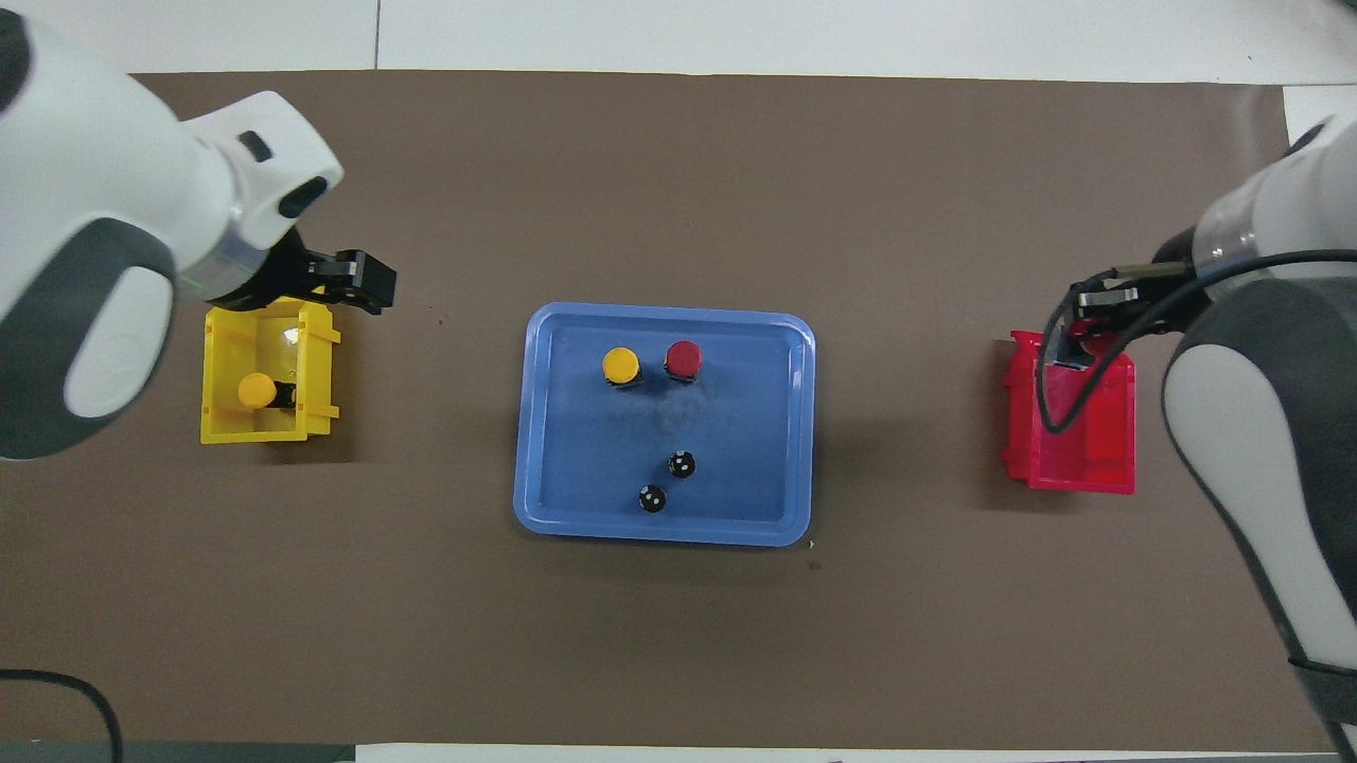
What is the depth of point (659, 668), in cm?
81.8
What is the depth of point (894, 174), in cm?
88.6
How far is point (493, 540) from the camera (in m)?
0.838
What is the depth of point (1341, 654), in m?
0.273
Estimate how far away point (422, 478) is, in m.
0.844
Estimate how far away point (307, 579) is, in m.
0.823
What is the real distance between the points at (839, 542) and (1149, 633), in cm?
36.3
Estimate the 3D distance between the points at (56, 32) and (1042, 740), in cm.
146.4
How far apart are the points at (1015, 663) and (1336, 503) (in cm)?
63.4
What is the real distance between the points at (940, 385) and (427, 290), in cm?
62.1
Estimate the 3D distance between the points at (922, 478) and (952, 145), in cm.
40.8
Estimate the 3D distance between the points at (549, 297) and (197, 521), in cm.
48.1
